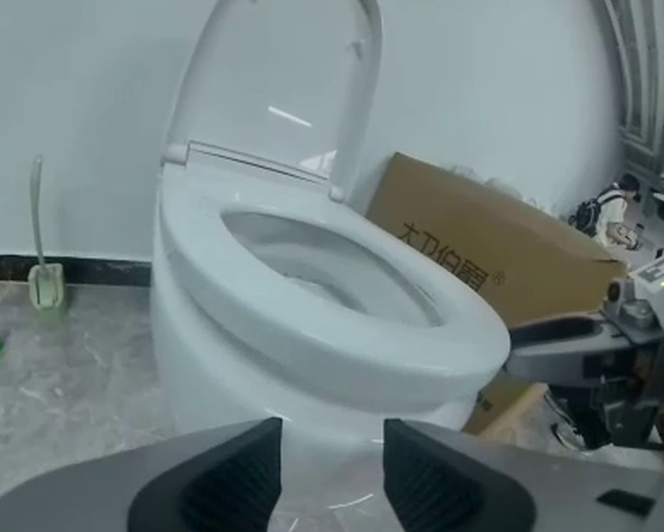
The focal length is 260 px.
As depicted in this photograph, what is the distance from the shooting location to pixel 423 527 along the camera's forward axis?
2.09 inches

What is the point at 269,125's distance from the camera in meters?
0.489

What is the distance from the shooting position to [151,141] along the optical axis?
578 millimetres

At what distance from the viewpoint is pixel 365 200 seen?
0.996 m

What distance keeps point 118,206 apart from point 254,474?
82.6 centimetres

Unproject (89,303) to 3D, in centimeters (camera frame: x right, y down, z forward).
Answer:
(-71.0, 9.0, 58.6)

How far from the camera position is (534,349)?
162 millimetres

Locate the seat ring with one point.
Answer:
[351, 332]

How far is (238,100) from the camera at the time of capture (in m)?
0.440

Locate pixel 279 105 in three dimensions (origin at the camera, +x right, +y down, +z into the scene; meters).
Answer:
(-0.103, -0.327, 0.483)

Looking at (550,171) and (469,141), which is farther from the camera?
(550,171)

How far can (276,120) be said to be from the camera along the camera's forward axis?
1.615 feet

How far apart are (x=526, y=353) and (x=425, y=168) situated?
75.9 centimetres

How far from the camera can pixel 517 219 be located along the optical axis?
1.789 ft

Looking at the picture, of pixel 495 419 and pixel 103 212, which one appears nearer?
pixel 495 419

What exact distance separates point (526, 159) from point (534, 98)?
374 mm

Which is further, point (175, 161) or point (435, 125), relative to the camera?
point (435, 125)

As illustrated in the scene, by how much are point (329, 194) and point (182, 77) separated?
361mm
